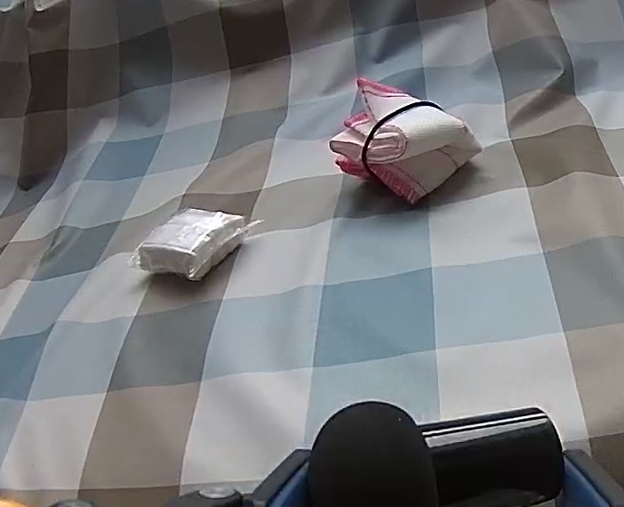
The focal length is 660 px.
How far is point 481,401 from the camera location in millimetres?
290

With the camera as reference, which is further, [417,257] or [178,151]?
[178,151]

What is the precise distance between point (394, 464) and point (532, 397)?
0.19m

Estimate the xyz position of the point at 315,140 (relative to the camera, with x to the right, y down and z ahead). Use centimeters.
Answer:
(0.1, -9.2, 53.8)

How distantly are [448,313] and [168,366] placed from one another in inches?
6.29

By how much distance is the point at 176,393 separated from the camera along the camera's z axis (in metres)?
0.35

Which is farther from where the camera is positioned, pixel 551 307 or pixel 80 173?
pixel 80 173

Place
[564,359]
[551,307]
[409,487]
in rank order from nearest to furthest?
[409,487] → [564,359] → [551,307]

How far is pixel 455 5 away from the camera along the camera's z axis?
1.883ft

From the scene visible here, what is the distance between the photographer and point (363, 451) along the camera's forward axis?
118 mm

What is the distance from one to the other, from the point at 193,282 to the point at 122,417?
0.351ft

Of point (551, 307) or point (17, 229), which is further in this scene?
point (17, 229)

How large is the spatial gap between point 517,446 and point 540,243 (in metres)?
0.26

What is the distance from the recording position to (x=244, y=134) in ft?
1.90

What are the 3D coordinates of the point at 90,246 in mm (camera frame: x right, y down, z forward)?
(-179, -7, 515)

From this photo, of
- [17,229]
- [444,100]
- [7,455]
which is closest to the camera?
[7,455]

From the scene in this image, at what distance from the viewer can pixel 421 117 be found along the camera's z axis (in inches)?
16.50

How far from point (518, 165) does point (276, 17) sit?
313 mm

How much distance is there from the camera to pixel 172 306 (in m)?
0.41

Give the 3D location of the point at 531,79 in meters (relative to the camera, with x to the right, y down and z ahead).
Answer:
(0.172, -0.143, 0.504)

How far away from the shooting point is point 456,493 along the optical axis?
0.12 metres

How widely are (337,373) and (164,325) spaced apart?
126 millimetres

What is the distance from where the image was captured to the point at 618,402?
26.4 cm
